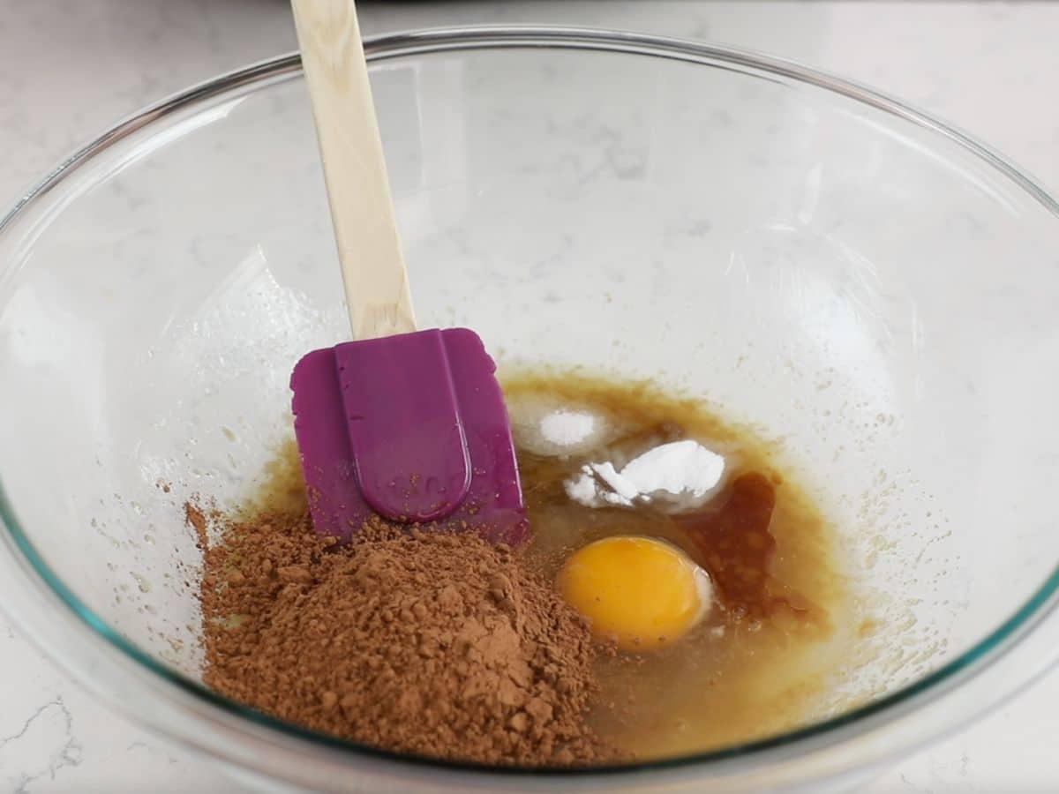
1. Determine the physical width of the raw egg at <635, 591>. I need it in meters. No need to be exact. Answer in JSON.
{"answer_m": 0.04}
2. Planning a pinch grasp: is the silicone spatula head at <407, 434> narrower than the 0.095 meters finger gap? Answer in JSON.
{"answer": true}
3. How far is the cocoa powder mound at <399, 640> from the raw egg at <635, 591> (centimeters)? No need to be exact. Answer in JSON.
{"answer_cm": 8}
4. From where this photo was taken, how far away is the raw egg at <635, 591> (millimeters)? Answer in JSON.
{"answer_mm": 440}
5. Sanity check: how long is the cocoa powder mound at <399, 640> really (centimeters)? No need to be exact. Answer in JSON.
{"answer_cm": 9}
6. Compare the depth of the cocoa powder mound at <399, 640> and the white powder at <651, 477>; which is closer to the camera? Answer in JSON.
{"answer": "cocoa powder mound"}
